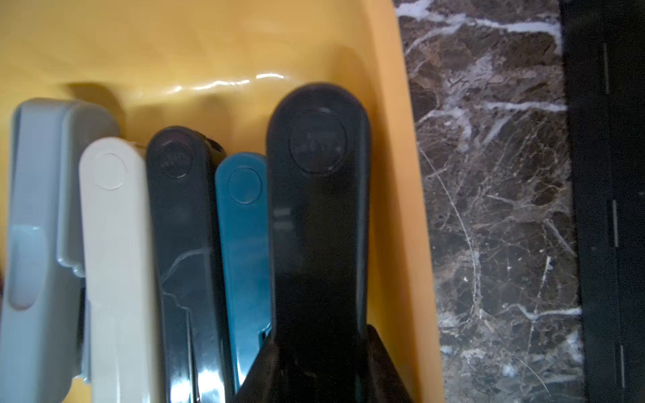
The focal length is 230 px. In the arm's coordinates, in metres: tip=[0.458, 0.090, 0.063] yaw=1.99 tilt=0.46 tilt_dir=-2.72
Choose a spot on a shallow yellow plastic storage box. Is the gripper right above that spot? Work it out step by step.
Shallow yellow plastic storage box: pixel (200, 64)
Where the gripper would land: (320, 336)
Offset right in the picture: about -0.064 m
Offset up in the picture: about 0.121 m
Picture right, in the arm's axes = (cos(yaw), sin(yaw)) = (cos(1.99), sin(1.99)) = (-0.407, 0.913)
Picture up, in the arm's axes = (-sin(yaw), cos(yaw)) = (-0.913, -0.407)
Move = offset right * picture right + offset up * picture up = -0.064 * (-0.407, 0.913) + 0.121 * (-0.913, -0.407) = (-0.084, -0.108) m
Goal = tip + move = (0.458, 0.090) + (-0.084, -0.108) = (0.374, -0.018) m
Length of the move = sqrt((-0.084)^2 + (-0.108)^2) = 0.137 m
Lined up (within 0.02 m)? 0.137 >= 0.02, so no
